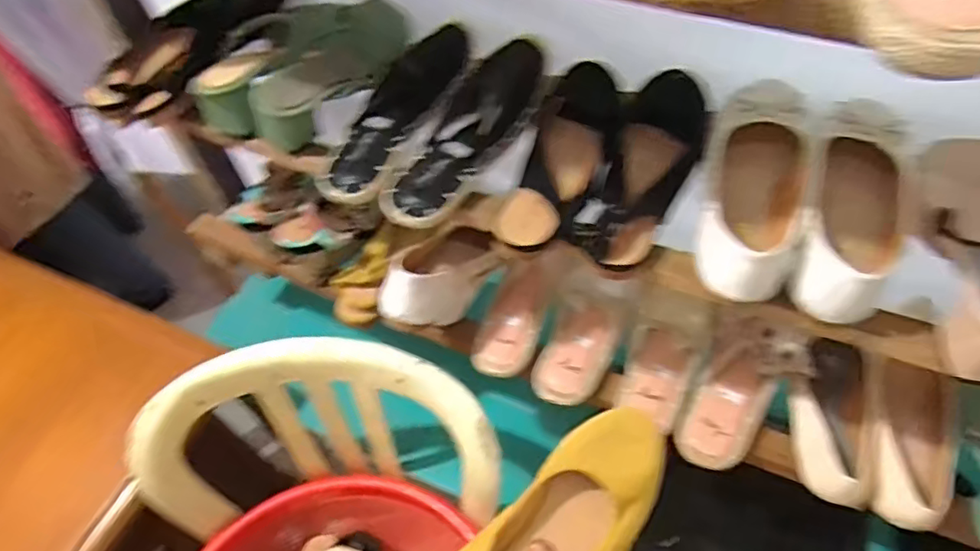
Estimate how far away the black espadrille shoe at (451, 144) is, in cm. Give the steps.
Edge pixels: (537, 44), (405, 226)
Real span across the view ≈ 21.5 cm
Apparent span = √((537 - 405)² + (226 - 44)²) = 225 px
Focal length ≈ 610 px
Distance = focal length · real span / apparent span = 610 · 21.5 / 225 = 58.3 cm
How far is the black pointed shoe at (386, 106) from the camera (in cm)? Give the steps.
Edge pixels: (457, 24), (335, 202)
Real span across the view ≈ 21.6 cm
Apparent span = √((457 - 335)² + (202 - 24)²) = 216 px
Distance = focal length · real span / apparent span = 610 · 21.6 / 216 = 61.0 cm
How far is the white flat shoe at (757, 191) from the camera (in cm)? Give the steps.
Edge pixels: (770, 79), (739, 302)
Real span across the view ≈ 19.4 cm
Apparent span = √((770 - 739)² + (302 - 79)²) = 225 px
Distance = focal length · real span / apparent span = 610 · 19.4 / 225 = 52.6 cm
